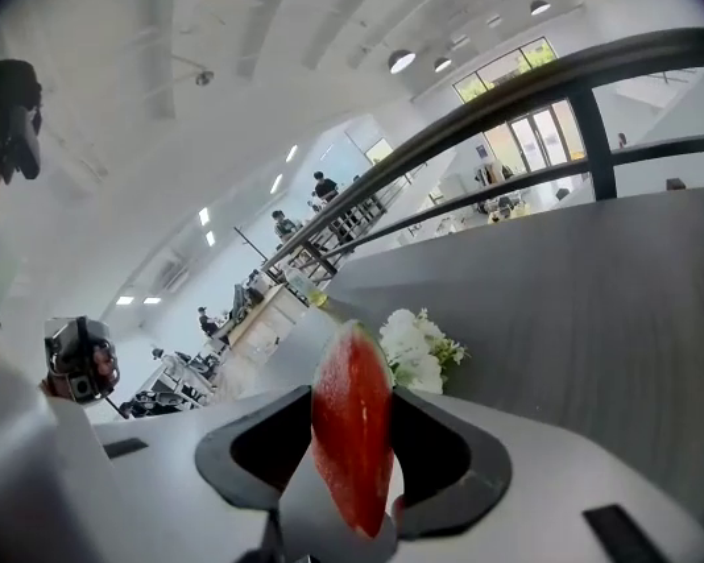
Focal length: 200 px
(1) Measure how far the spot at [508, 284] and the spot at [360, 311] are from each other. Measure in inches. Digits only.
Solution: 14.1
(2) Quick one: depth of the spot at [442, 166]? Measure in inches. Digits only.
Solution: 197.5
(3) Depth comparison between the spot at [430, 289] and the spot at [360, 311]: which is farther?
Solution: spot at [360, 311]
